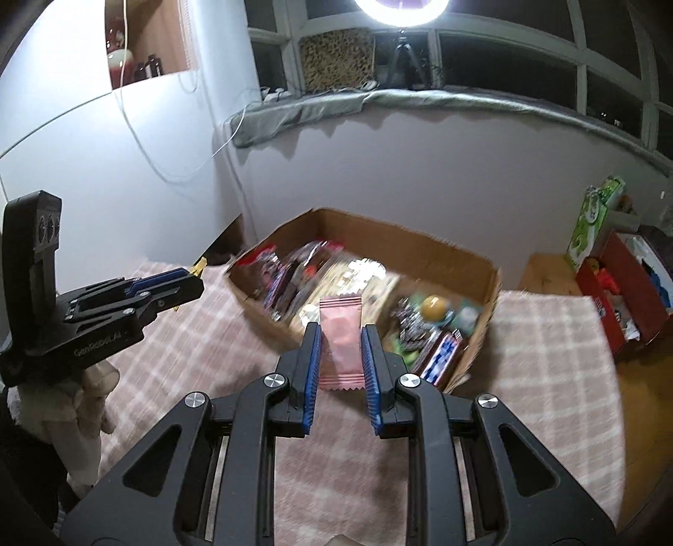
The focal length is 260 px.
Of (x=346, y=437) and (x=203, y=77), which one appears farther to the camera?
(x=203, y=77)

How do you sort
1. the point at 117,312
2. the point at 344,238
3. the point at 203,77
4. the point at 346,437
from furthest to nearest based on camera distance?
the point at 203,77 > the point at 344,238 > the point at 346,437 > the point at 117,312

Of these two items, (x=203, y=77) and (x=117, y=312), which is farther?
(x=203, y=77)

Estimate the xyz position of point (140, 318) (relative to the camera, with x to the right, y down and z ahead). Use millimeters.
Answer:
(-113, 31, 115)

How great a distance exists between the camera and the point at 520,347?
210mm

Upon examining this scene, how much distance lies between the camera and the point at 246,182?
0.76 m

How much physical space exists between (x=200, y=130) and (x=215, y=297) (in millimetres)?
547

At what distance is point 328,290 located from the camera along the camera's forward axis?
10.38 inches

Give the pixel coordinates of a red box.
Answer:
(622, 286)

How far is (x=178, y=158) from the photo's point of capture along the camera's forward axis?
54.1cm

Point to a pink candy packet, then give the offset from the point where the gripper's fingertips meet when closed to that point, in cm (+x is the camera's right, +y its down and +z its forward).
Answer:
[342,340], offset (0.1, -0.2, -1.3)

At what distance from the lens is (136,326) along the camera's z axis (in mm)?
106

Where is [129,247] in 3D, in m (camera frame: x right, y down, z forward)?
(-0.461, -0.039, 0.439)

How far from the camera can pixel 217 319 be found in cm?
30.5

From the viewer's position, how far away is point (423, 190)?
0.63 metres

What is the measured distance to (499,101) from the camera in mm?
431

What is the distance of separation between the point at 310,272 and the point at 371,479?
219mm

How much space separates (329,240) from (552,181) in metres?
0.63

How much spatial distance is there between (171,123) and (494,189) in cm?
85.3
